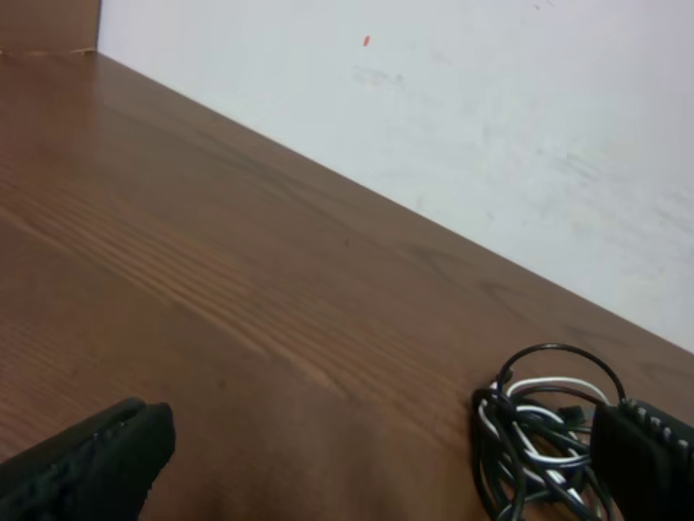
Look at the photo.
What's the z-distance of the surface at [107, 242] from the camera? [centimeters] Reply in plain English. From the lens, the surface at [107, 242] is about 35.8 cm away.
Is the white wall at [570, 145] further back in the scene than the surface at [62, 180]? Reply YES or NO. YES
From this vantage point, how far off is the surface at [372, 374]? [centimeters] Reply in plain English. The scene depth at the surface at [372, 374] is 34.2 cm.
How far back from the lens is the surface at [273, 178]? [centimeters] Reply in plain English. The camera sees the surface at [273, 178] at a depth of 53.2 cm.
